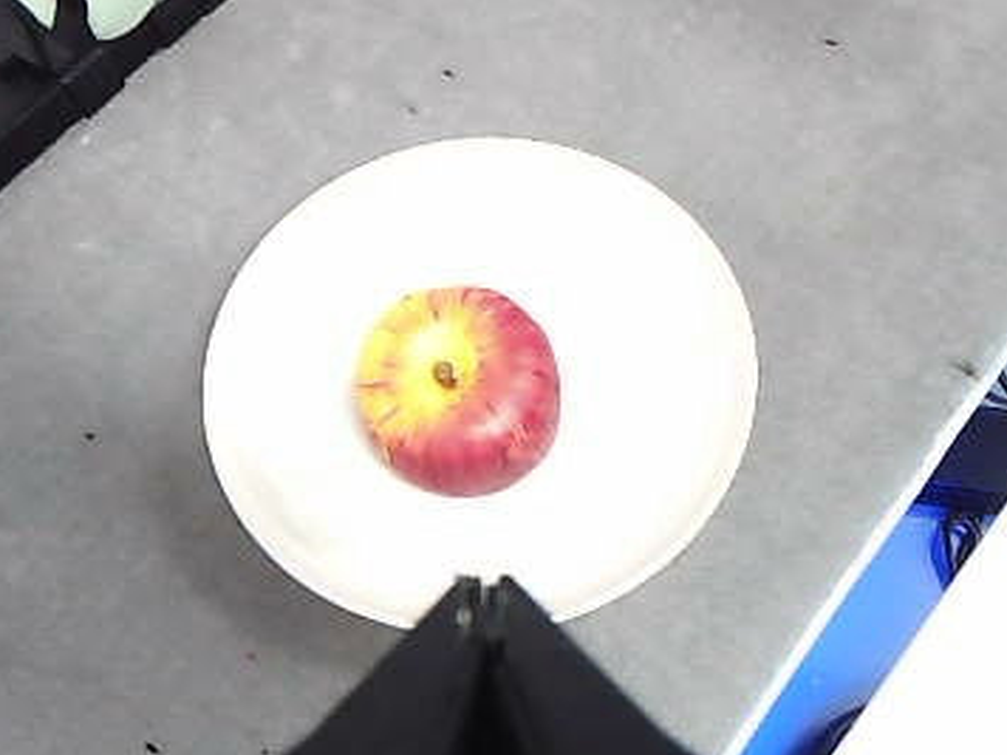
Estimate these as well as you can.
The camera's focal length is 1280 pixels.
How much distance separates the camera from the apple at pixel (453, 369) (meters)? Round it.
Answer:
Roughly 0.44 m from the viewpoint.
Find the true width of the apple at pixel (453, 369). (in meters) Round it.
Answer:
Around 0.07 m, I'd say.
